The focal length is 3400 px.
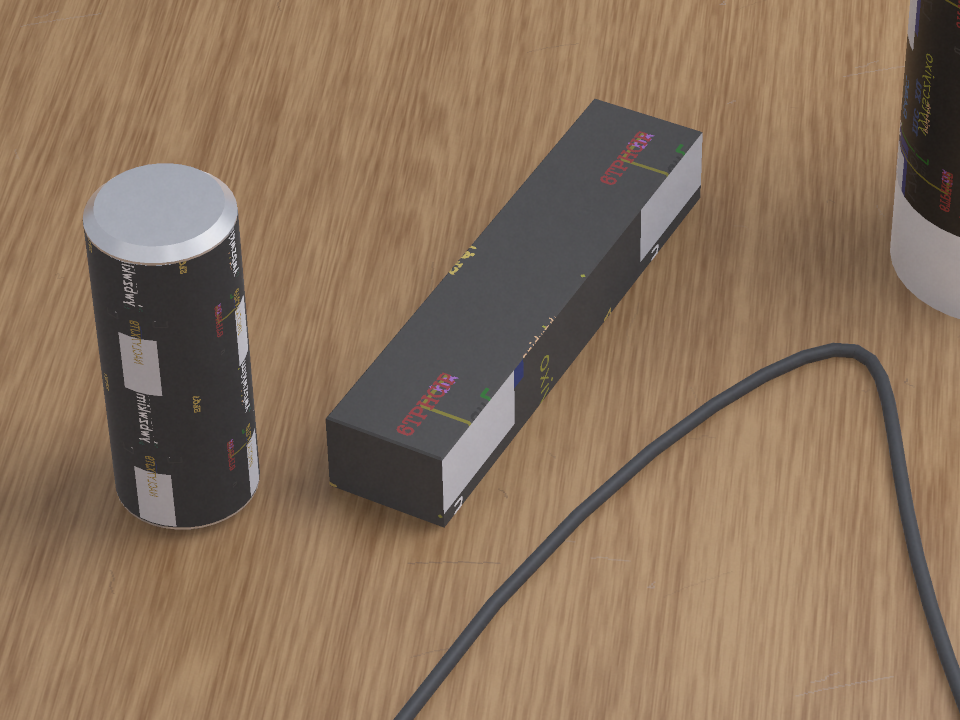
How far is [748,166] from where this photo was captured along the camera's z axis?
1388mm

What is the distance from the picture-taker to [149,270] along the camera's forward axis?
1149 mm

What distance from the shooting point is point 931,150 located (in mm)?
1276

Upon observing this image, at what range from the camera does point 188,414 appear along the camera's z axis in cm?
119.4

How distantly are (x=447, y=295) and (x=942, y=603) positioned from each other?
22.1cm

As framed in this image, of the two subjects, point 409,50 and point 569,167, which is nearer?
point 569,167

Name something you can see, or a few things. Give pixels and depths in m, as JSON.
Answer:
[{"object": "can", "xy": [173, 344], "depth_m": 1.171}]

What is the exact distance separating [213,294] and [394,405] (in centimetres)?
9.8

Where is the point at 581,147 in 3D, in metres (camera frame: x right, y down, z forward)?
(0.040, -0.084, 1.343)

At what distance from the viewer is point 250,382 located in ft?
3.984

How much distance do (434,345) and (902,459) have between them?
0.581 ft

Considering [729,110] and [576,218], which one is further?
[729,110]

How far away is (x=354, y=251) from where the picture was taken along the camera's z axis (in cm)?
135.2

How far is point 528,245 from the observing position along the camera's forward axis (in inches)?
51.11

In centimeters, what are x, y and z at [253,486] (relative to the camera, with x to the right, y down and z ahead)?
(-8.3, 4.6, 124.0)

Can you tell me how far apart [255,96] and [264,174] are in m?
0.053

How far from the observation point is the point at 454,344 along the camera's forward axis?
4.122ft
